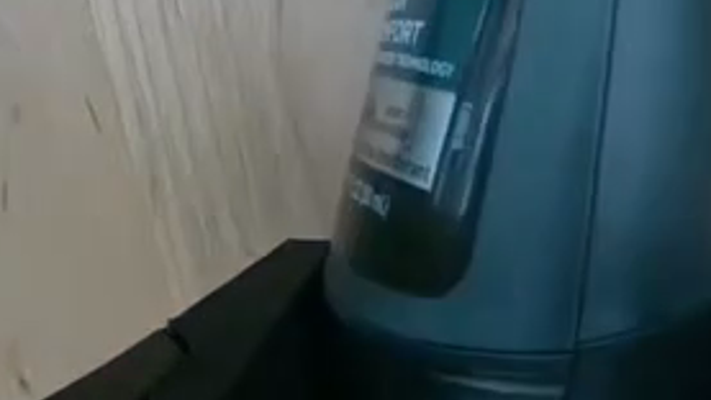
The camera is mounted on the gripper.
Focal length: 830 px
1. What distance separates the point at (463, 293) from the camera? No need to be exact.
8 cm, roughly.
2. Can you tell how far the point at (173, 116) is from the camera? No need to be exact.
It's 11 cm away.
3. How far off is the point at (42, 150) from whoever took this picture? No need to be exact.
The depth is 12 cm.
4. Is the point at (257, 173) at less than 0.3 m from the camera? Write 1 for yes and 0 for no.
1
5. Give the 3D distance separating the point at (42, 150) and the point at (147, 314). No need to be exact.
I get 3 cm.
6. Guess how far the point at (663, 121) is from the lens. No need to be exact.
I'd say 7 cm.
